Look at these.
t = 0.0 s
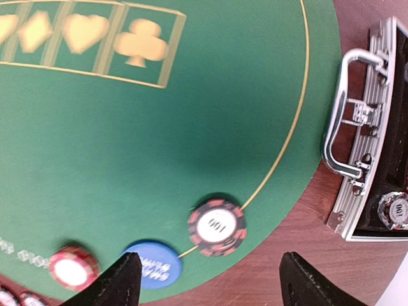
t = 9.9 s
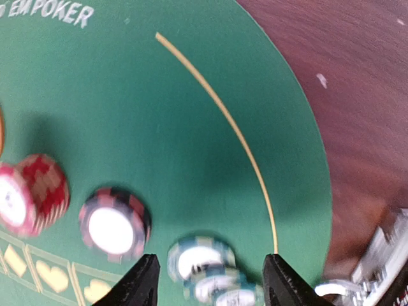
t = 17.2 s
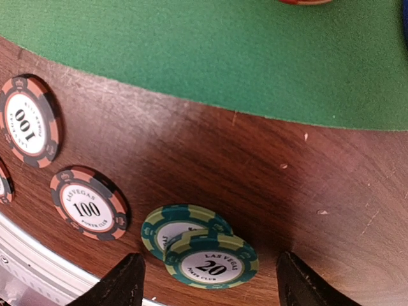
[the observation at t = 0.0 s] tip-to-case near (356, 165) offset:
Right by 11.6 cm; up by 2.0 cm; forward by 6.4 cm
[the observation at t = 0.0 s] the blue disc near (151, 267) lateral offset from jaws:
Left by 4.5 cm
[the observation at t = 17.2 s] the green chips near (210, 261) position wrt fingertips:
Left by 0.0 cm; up by 1.4 cm; back by 0.7 cm
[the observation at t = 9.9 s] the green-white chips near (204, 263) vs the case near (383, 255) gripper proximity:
The green-white chips
